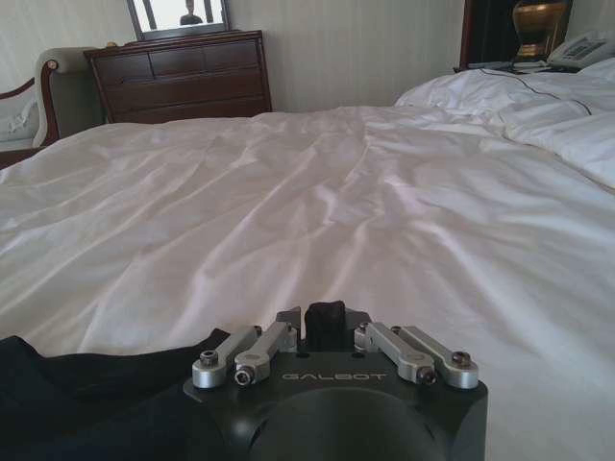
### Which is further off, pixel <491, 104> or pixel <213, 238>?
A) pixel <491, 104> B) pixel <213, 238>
A)

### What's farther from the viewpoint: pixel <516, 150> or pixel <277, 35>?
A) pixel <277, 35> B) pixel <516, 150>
A)

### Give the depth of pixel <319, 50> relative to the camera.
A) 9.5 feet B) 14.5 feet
A)

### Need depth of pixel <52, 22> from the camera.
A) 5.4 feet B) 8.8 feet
B)

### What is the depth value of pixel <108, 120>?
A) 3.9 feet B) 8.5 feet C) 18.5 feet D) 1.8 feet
B)

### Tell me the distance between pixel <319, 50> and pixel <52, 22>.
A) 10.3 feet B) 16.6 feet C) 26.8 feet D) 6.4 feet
D)

